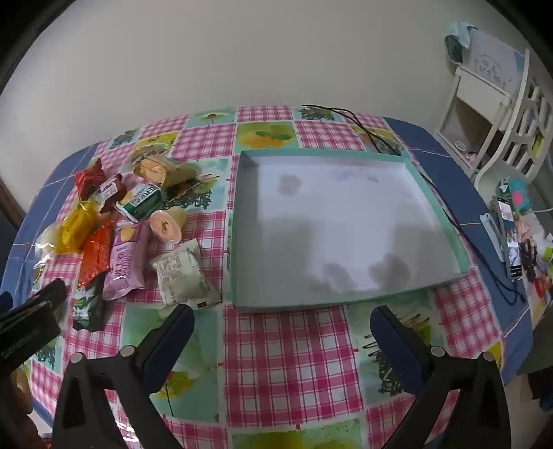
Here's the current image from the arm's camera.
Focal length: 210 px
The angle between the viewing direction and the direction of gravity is 43 deg.
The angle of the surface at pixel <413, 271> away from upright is 85 deg.
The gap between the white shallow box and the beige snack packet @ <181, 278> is 0.012 metres.
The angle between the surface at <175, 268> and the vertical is 87 deg.
